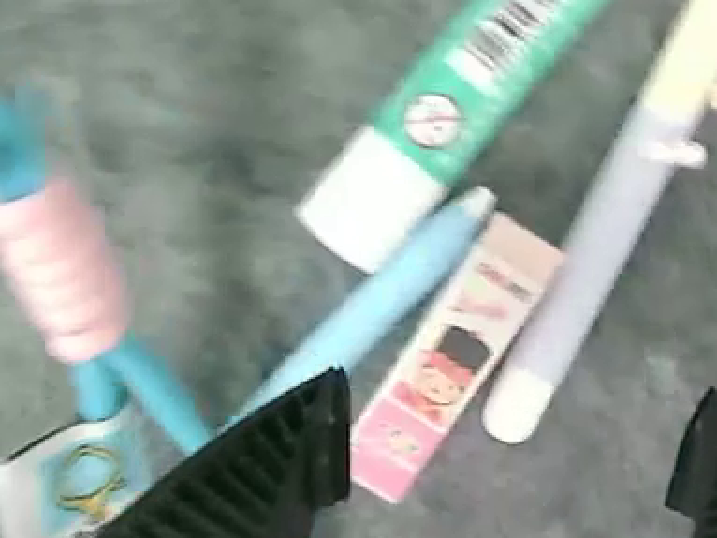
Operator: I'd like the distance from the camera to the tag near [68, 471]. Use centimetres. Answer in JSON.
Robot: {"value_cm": 14.7}
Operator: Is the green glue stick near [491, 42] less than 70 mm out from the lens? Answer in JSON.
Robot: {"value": false}
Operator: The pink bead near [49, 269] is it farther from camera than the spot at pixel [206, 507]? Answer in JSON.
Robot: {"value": true}
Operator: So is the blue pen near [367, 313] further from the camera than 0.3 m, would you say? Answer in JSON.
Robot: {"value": false}
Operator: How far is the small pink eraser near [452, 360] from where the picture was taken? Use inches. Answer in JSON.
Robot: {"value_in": 6.5}
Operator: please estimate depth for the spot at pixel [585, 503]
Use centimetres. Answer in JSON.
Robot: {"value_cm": 18.0}
